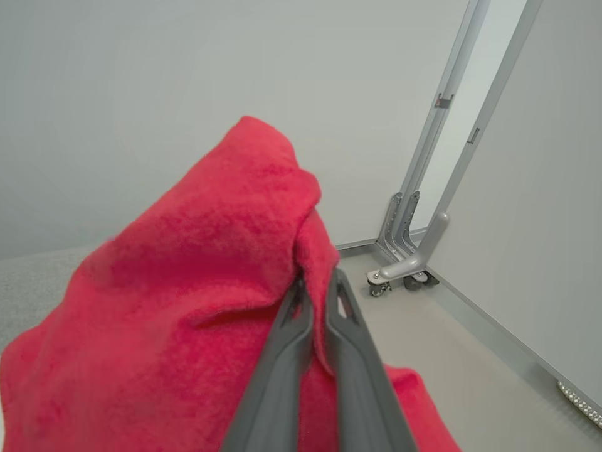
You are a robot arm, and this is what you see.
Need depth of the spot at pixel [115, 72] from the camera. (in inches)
Approx. 18.5 in.

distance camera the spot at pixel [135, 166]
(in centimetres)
Approx. 54.3 cm.

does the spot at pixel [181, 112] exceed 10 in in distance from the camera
Yes.

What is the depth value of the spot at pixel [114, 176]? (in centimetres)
Approx. 53.9 cm.

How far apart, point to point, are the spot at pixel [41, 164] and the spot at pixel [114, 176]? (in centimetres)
Approx. 9.8 cm.

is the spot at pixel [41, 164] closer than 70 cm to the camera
Yes.

